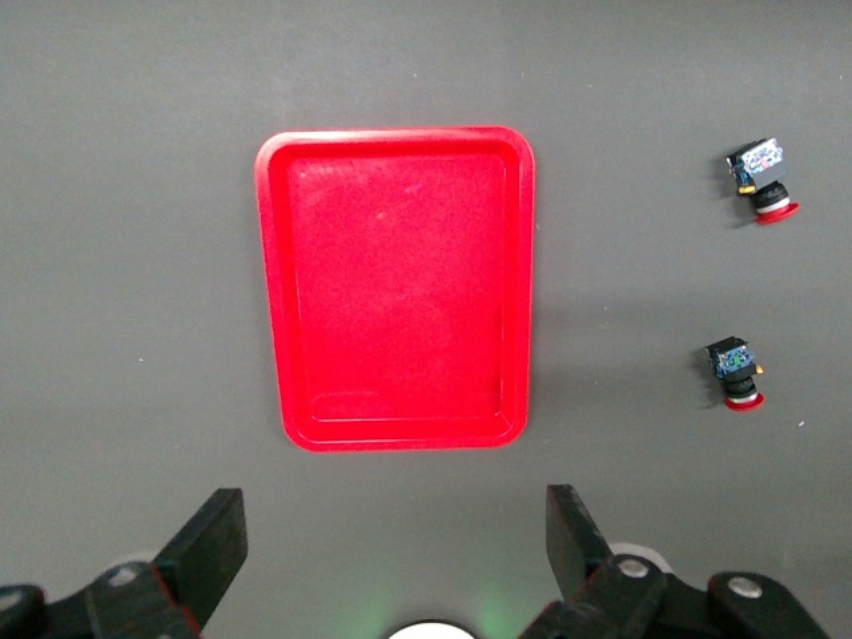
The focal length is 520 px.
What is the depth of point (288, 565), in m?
0.635
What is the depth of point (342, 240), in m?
0.527
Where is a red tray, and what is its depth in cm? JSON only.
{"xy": [397, 232], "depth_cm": 52.7}
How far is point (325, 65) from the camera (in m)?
0.484
